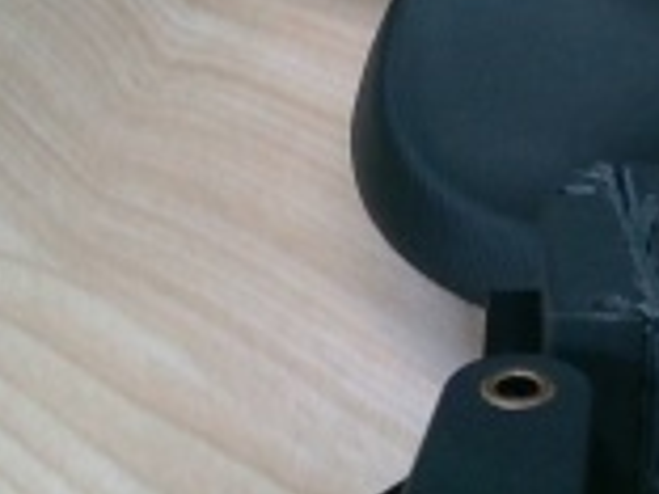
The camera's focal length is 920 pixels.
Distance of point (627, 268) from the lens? 0.079 m
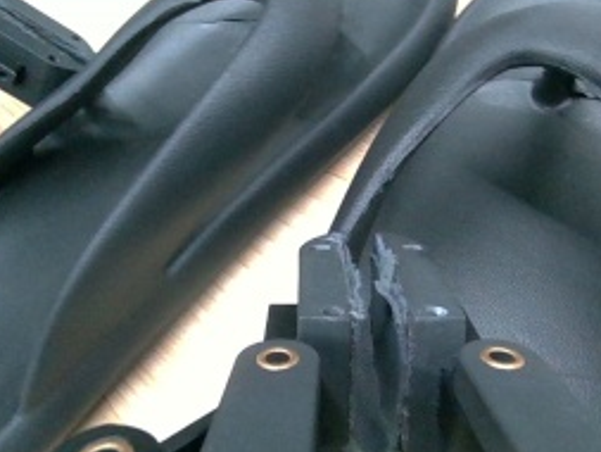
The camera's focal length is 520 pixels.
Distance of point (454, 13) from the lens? 0.206 m
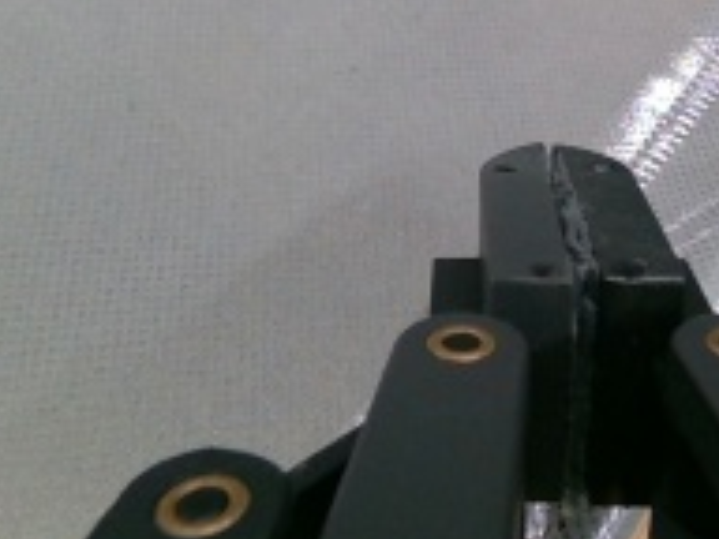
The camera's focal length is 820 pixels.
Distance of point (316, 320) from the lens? 0.149 m
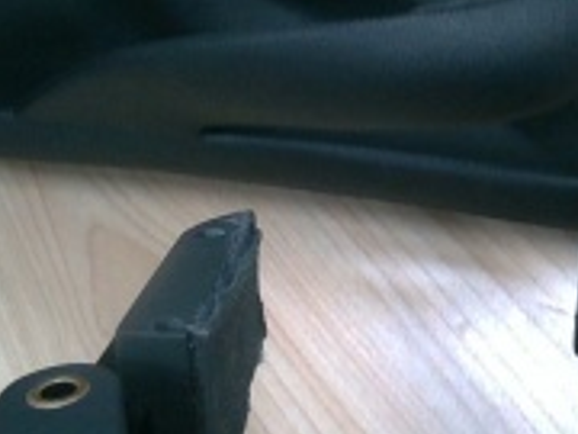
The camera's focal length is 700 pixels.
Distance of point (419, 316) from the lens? 0.169 m
